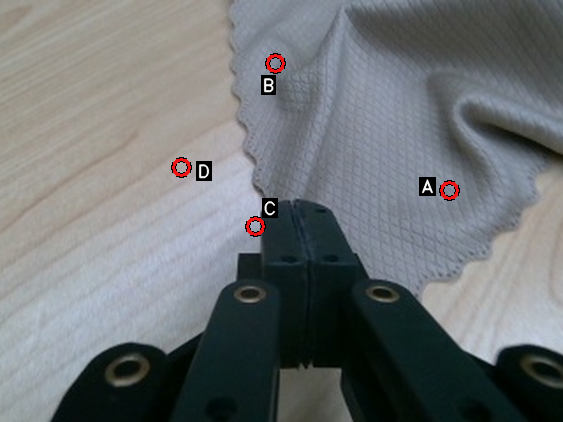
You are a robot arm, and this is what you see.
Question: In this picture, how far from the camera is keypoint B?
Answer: 15.2 cm.

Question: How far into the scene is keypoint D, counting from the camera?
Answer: Maybe 12.7 cm.

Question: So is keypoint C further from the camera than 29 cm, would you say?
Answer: no

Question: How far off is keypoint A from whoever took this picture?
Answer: Close to 11.0 cm.

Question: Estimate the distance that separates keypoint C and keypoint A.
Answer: 5.6 cm or so.

